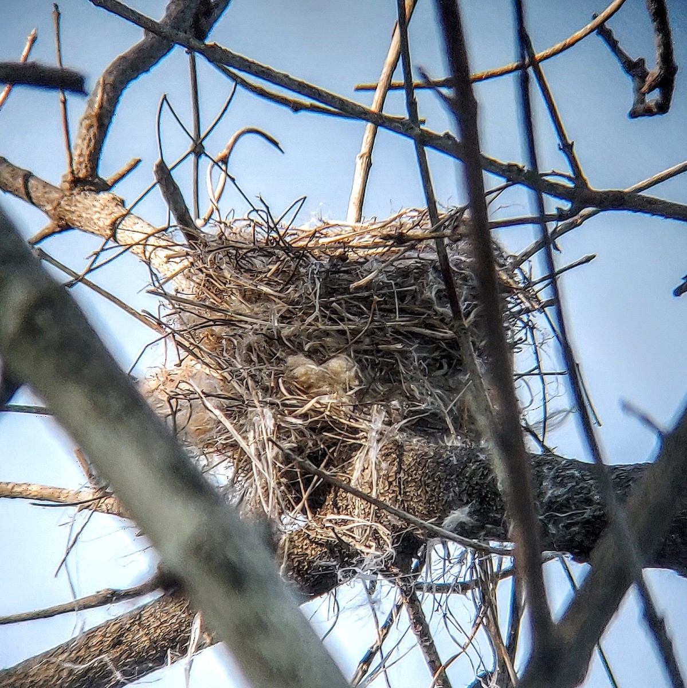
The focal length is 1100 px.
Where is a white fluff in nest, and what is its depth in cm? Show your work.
Location: (323, 374)
Edge pixels: (288, 370), (358, 379)
Span in the image = √((358 - 288)² + (379 - 370)²) = 71 px
True span ≈ 1.8 cm
Depth = focal length × true span / span in the image = 1100 × 1.8 / 71 = 27.9 cm
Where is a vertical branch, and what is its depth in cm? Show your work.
Location: (195, 132)
Edge pixels: (194, 52), (196, 219)
Span in the image = √((196 - 194)² + (219 - 52)²) = 167 px
True span ≈ 5.0 cm
Depth = focal length × true span / span in the image = 1100 × 5.0 / 167 = 32.9 cm
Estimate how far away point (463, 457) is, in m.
0.256
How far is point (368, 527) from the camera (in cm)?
26.3
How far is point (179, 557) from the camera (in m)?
0.154
